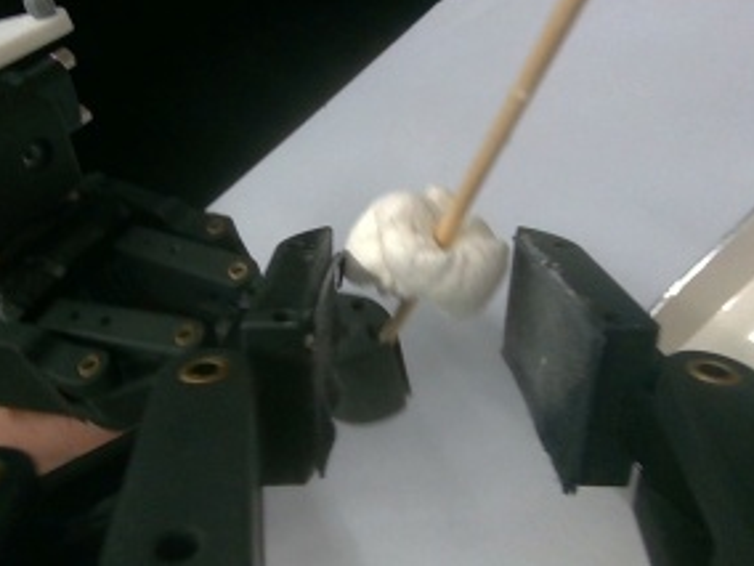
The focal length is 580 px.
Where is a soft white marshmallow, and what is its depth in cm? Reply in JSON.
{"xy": [399, 261], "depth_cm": 8.5}
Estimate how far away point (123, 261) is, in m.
0.158
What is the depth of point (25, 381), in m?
0.141
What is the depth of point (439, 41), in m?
0.423
